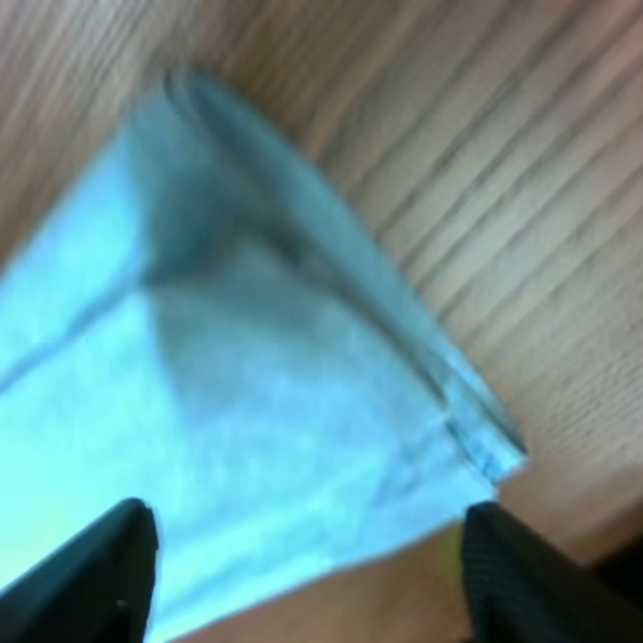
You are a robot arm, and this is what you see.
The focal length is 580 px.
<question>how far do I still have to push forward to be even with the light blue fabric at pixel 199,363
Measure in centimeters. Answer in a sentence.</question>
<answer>Measured along the approach axis, the fingertips are short of the light blue fabric at pixel 199,363 by 7 centimeters.</answer>
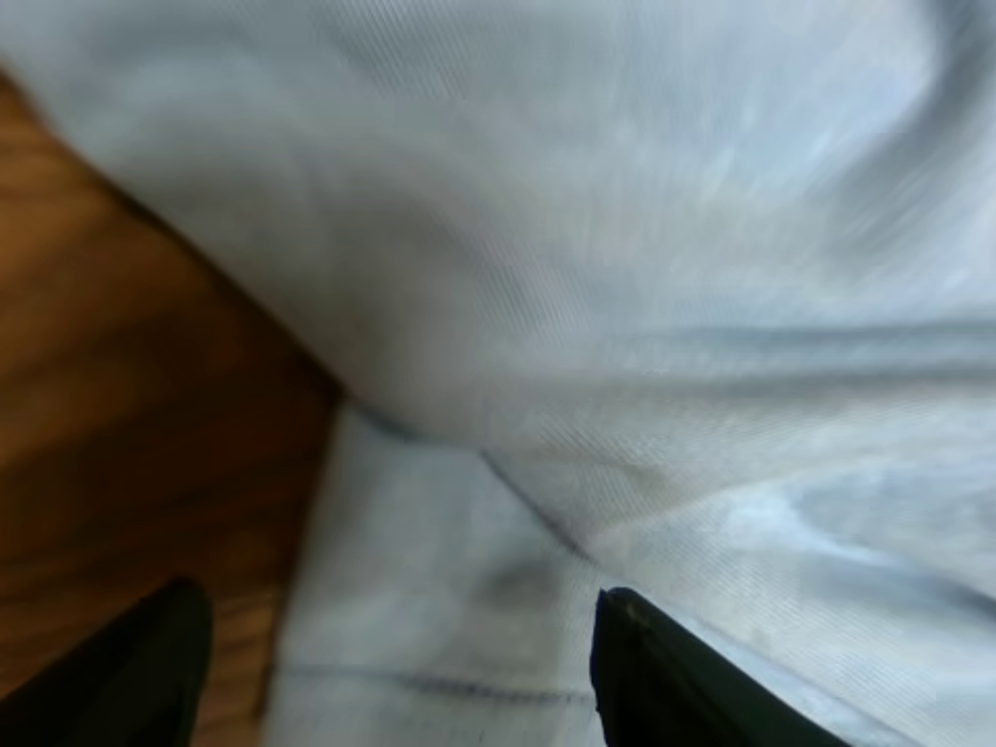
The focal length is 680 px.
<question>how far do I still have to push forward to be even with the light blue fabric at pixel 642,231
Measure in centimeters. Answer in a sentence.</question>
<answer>Measured along the approach axis, the fingertips are short of the light blue fabric at pixel 642,231 by 4 centimeters.</answer>
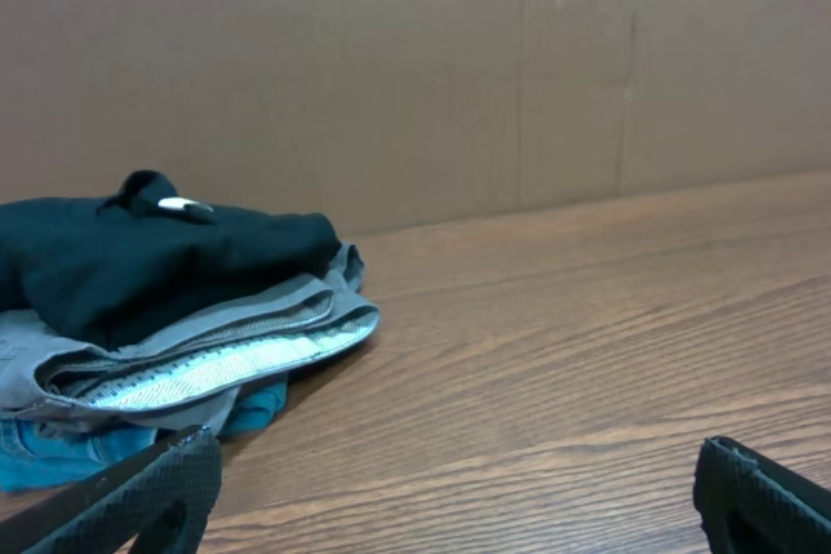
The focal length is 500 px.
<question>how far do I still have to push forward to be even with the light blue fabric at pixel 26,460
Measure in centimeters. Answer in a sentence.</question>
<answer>Measured along the approach axis, the fingertips are short of the light blue fabric at pixel 26,460 by 14 centimeters.</answer>
